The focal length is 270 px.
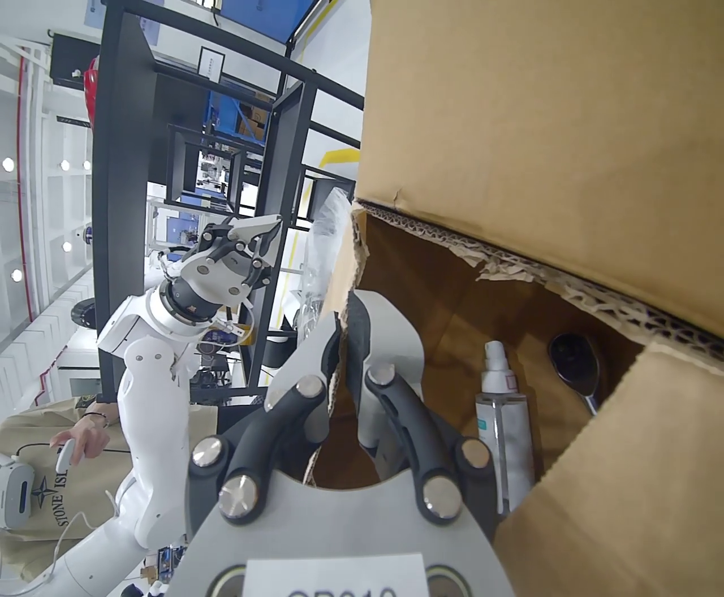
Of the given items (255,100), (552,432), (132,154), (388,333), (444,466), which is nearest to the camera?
(444,466)

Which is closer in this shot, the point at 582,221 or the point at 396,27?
the point at 582,221

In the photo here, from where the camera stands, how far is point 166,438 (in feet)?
1.157

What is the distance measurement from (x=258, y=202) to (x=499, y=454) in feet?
2.746

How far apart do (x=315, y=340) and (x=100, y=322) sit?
67.4 cm

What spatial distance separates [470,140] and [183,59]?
13.015ft

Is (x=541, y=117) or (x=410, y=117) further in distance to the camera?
(x=410, y=117)

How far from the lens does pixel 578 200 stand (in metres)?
0.070

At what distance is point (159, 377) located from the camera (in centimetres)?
33.4

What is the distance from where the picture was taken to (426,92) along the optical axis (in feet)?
0.349

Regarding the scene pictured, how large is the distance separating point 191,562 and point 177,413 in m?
0.382

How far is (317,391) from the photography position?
0.077 m

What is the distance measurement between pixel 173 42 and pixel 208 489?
13.485ft

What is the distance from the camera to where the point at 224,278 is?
29.5 centimetres

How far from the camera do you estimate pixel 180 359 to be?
0.349 metres

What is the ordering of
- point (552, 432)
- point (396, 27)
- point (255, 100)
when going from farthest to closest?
point (255, 100) > point (552, 432) > point (396, 27)

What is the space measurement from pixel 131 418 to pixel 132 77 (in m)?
0.626

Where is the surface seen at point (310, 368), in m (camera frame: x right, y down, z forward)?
(-0.013, 0.023, 0.088)

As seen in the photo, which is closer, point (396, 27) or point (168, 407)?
point (396, 27)

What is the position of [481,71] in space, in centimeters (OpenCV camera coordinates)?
(4.6, -7.9, 8.8)

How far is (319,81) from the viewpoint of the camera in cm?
51.2

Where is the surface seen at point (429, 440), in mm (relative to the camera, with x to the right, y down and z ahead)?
(19, 34, 65)

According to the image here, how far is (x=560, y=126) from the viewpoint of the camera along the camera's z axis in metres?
0.072
